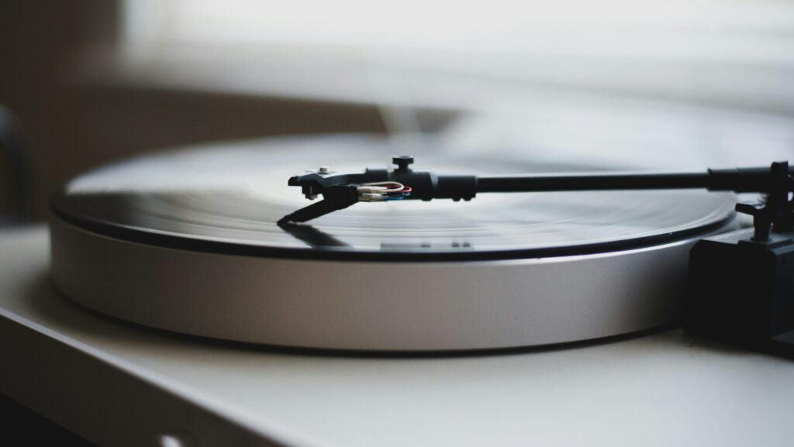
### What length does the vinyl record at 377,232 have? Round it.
Estimated 30 cm.

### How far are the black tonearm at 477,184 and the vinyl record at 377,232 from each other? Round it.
5 cm or so.

